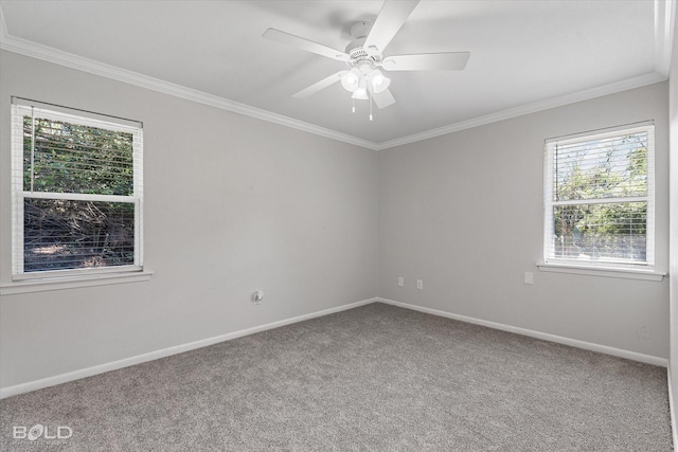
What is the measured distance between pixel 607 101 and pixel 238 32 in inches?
127

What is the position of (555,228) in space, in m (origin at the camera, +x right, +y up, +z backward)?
(2.23, -0.02, -3.30)

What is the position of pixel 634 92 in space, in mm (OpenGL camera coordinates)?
(2579, 1167, -2801)

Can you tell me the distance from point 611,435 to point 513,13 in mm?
2521

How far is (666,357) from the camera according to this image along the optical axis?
2.61 m

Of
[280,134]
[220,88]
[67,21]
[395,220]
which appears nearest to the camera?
[67,21]

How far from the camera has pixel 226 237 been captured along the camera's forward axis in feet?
10.9

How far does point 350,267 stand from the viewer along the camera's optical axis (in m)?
4.59

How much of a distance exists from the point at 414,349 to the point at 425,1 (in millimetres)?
2756

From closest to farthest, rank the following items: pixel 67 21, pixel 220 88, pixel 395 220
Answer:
pixel 67 21
pixel 220 88
pixel 395 220

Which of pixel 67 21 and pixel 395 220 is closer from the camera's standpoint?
pixel 67 21

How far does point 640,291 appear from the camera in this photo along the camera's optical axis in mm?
2754

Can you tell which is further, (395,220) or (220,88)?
(395,220)

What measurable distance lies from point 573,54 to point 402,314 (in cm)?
319

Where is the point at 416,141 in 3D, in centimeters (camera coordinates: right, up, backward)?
(108, 117, -443)

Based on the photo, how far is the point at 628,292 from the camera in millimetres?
2811

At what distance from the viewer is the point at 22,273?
7.51 ft

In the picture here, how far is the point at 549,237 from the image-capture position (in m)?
3.33

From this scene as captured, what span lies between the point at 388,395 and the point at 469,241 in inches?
90.5

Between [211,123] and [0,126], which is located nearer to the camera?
[0,126]

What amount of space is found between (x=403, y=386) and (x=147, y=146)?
2.89 metres

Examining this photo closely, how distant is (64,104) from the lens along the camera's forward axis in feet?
7.97

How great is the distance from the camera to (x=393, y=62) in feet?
6.63
